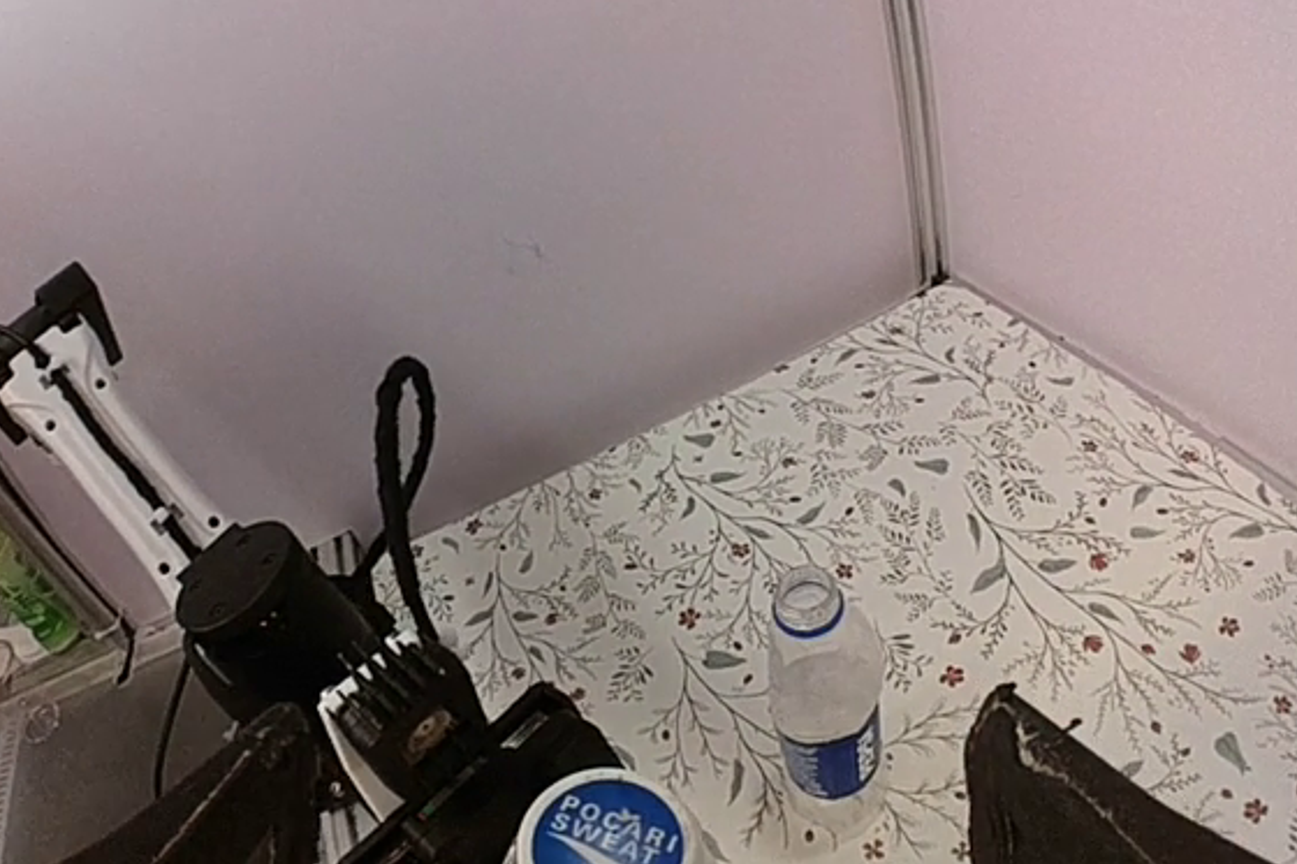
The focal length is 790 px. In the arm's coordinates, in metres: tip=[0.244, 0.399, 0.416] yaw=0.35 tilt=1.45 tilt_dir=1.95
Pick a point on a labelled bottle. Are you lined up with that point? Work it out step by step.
Labelled bottle: at (825, 672)
Where the gripper would land if lowered vertically: (694, 833)
Gap right in the image ≈ 0.027 m
Gap up in the image ≈ 0.138 m
Image right, in the arm's axes = (cos(yaw), sin(yaw)) = (cos(0.35), sin(0.35)) = (0.939, 0.343)
Image up, in the arm's axes = (-sin(yaw), cos(yaw)) = (-0.343, 0.939)
Move = gap right × image right + gap up × image up = 0.027 × (0.939, 0.343) + 0.138 × (-0.343, 0.939) = (-0.022, 0.139) m
Target = tip + move = (0.244, 0.399) + (-0.022, 0.139) = (0.222, 0.538) m
Distance to move = √((-0.022)² + 0.139²) = 0.141 m
Lined up (within 0.02 m)? 0.141 ≥ 0.02, so no
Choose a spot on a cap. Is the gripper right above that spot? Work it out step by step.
Cap: at (605, 837)
Where the gripper would land if lowered vertically: (694, 833)
Gap right in the image ≈ -0.014 m
Gap up in the image ≈ 0.000 m
Image right, in the arm's axes = (cos(yaw), sin(yaw)) = (cos(0.35), sin(0.35)) = (0.939, 0.343)
Image up, in the arm's axes = (-sin(yaw), cos(yaw)) = (-0.343, 0.939)
Move = gap right × image right + gap up × image up = -0.014 × (0.939, 0.343) + 0.000 × (-0.343, 0.939) = (-0.013, -0.005) m
Target = tip + move = (0.244, 0.399) + (-0.013, -0.005) = (0.231, 0.394) m
Distance to move = √((-0.013)² + (-0.005)²) = 0.014 m
Lined up (within 0.02 m)? 0.014 < 0.02, so yes
